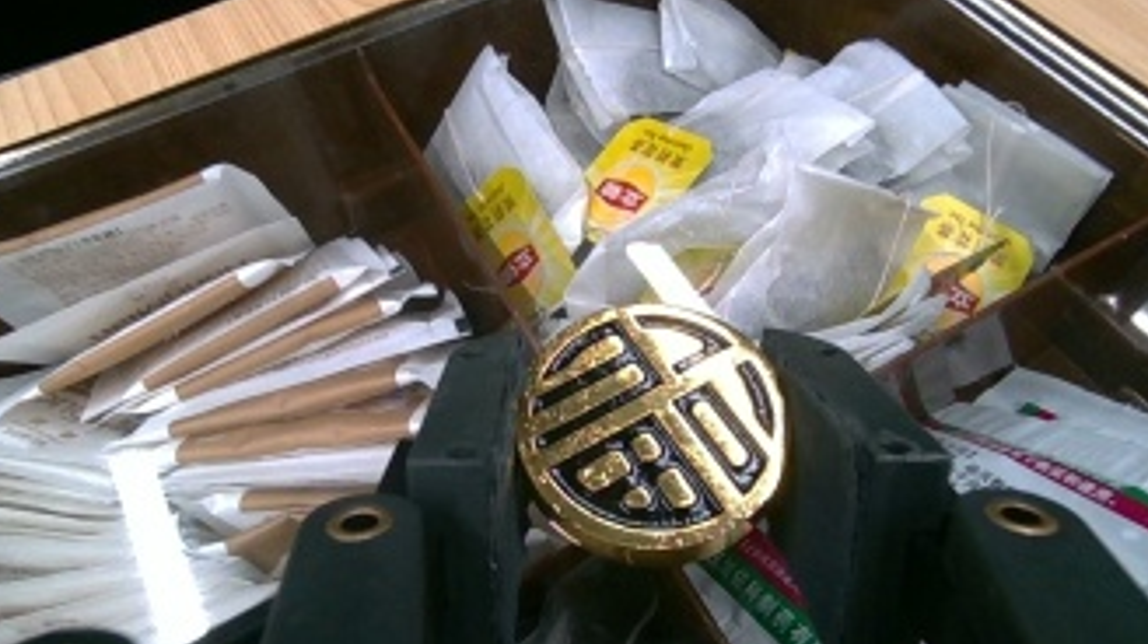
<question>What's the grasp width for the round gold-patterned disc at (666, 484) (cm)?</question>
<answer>2.8</answer>
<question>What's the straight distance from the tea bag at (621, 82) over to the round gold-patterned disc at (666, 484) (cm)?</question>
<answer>12.6</answer>
